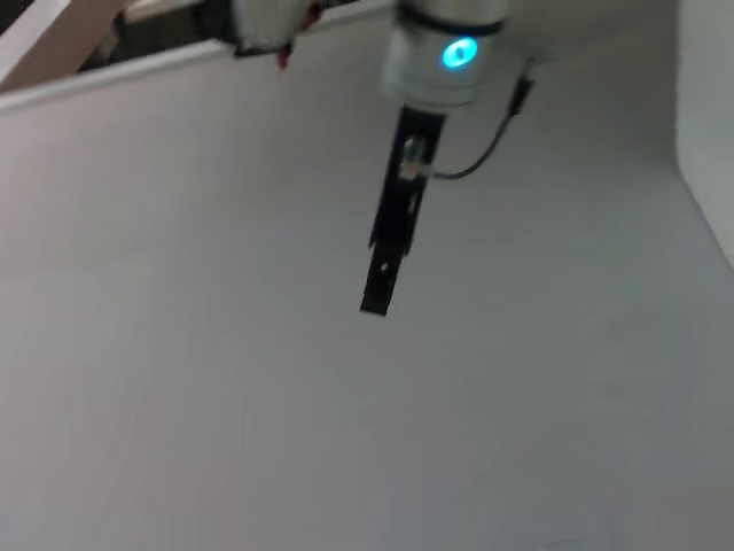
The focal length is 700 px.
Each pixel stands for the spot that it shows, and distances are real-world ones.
**Question:** Kindly provide the distance between the spot at pixel [327, 226] and the spot at pixel [64, 427].
**Answer:** Approximately 0.376 metres.

**Question:** Find the distance between the spot at pixel [436, 396] and the camera.
**Answer:** Around 0.643 metres.

**Question:** What is the distance between the camera and the spot at pixel [501, 434]?
**Answer:** Depth: 0.594 metres.

**Question:** Estimate depth: the spot at pixel [64, 427].
**Answer:** The camera is 0.760 metres from the spot at pixel [64, 427].

**Question:** Distance of the spot at pixel [85, 136] from the lens?
**Answer:** Roughly 1.245 metres from the viewpoint.

**Question:** How distant is the spot at pixel [501, 434] from the spot at pixel [700, 471]?
**Answer:** I'd say 0.150 metres.

**Question:** Does the camera see the spot at pixel [327, 226] from a shorter distance than the spot at pixel [668, 403]? Return a boolean.
**Answer:** False

